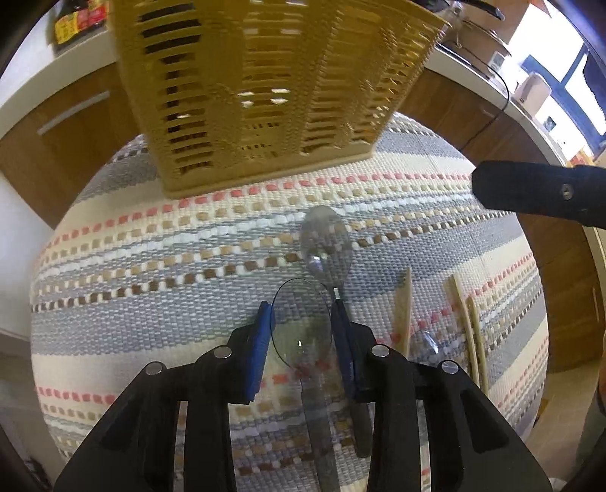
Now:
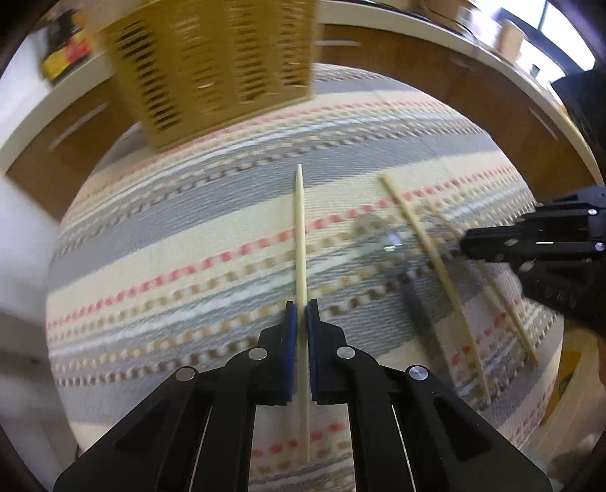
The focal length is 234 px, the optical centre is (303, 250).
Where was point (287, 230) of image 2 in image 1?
hidden
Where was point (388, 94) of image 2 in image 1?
[440, 161]
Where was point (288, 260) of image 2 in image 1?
hidden
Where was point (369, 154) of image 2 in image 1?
[428, 253]
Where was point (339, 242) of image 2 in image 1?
hidden
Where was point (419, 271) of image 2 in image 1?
hidden
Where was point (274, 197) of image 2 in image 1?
hidden
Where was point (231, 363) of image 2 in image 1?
on the gripper
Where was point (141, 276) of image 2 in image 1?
hidden
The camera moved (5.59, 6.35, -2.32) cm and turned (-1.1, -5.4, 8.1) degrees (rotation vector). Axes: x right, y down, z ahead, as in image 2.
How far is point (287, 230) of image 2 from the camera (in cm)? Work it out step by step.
Same point in image 1: hidden, so can't triangulate
Estimated depth ≈ 14.6 cm
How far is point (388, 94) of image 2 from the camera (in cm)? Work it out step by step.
Same point in image 1: (440, 161)
Lens distortion: too large to triangulate
Estimated depth ≈ 22.1 cm
